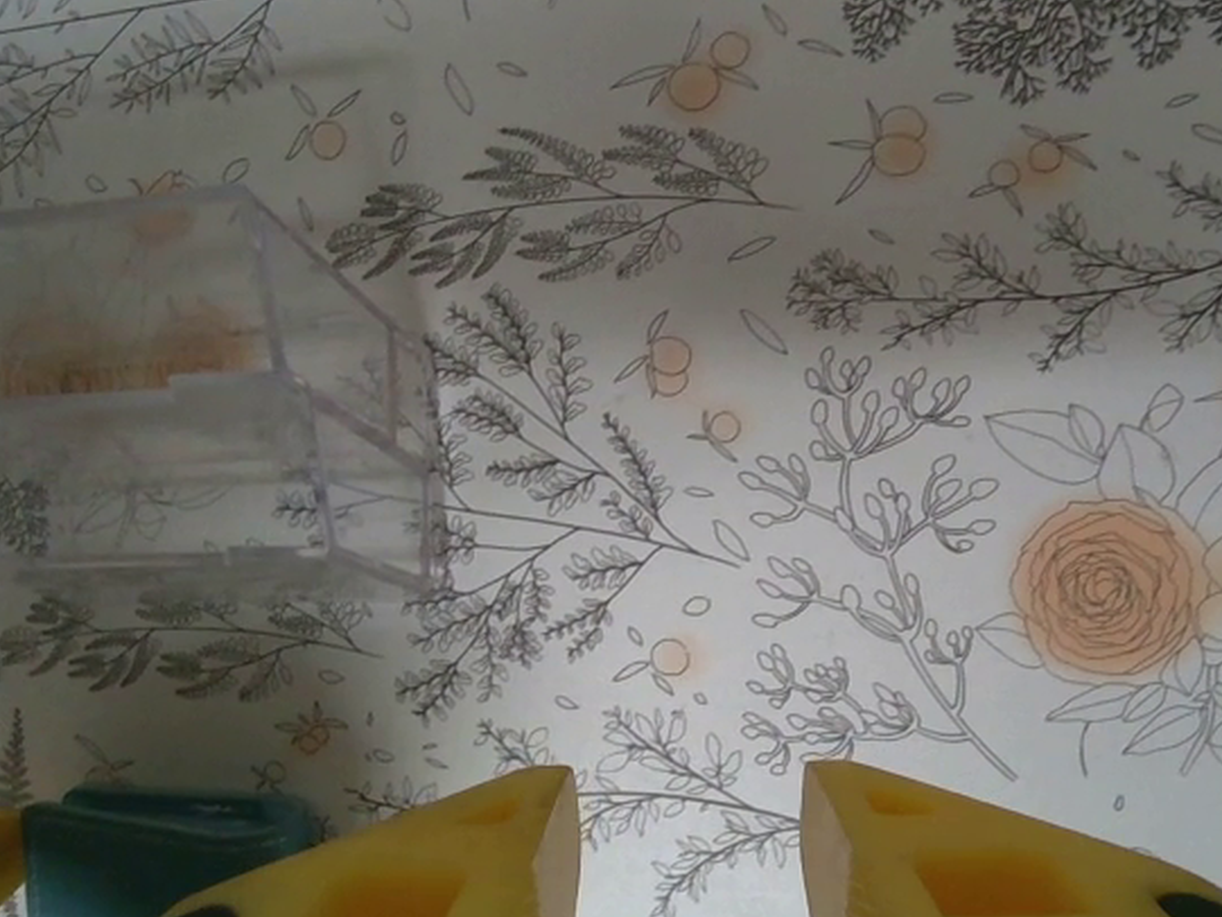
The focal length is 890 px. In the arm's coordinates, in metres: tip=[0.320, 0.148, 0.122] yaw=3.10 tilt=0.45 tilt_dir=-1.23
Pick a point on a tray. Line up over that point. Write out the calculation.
Tray: at (179, 400)
Where the gripper would land: (769, 613)
Offset right in the image: about -0.147 m
Offset up in the image: about 0.052 m
Image right, in the arm's axes = (cos(yaw), sin(yaw)) = (cos(3.10), sin(3.10)) = (-0.999, 0.042)
Image up, in the arm's axes = (-sin(yaw), cos(yaw)) = (-0.042, -0.999)
Move = offset right * image right + offset up * image up = -0.147 * (-0.999, 0.042) + 0.052 * (-0.042, -0.999) = (0.145, -0.058) m
New position = tip + move = (0.320, 0.148) + (0.145, -0.058) = (0.465, 0.090) m
Distance to move = sqrt(0.145^2 + (-0.058)^2) = 0.156 m
Lined up before the move (within 0.02 m)? 0.156 >= 0.02, so no
